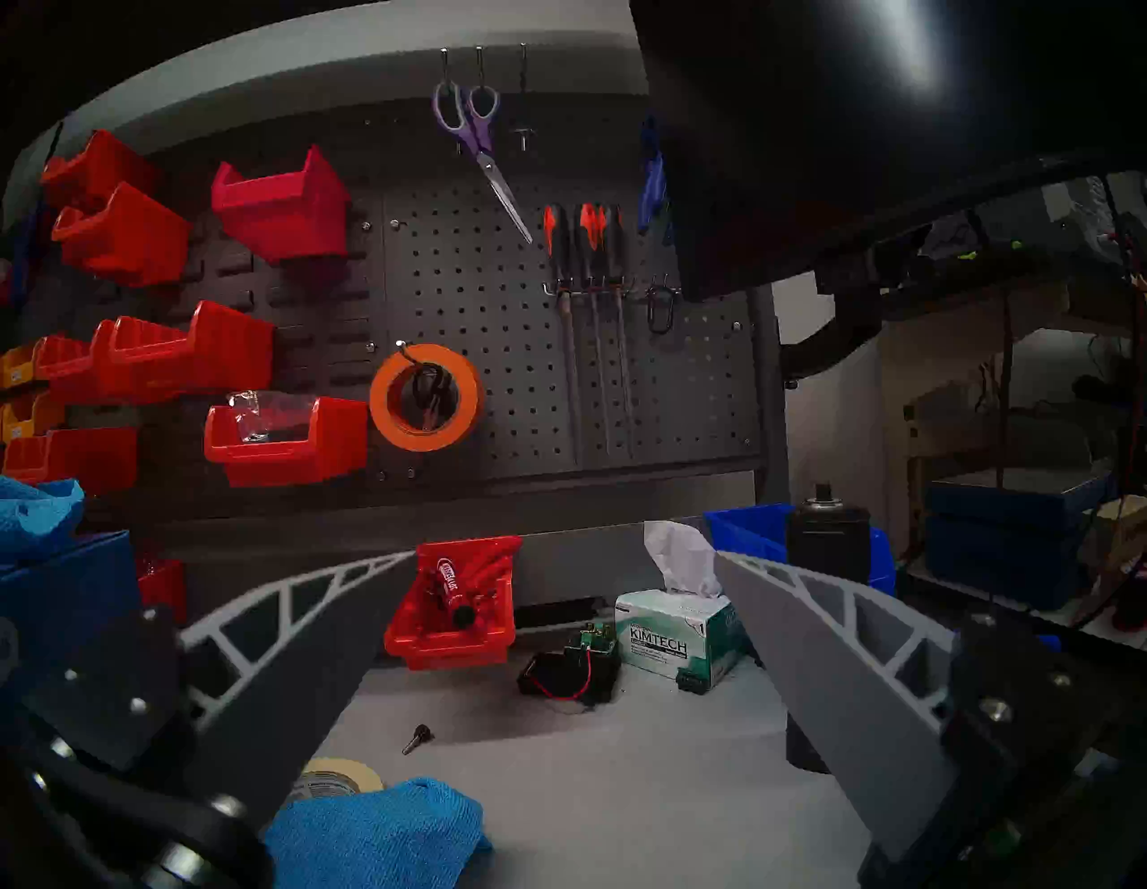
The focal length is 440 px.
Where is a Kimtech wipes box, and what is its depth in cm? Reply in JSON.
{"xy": [676, 640], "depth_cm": 43.7}
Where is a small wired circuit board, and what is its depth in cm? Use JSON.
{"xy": [592, 643], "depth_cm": 43.6}
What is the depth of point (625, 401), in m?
0.523
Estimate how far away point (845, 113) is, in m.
0.239
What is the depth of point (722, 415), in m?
0.550
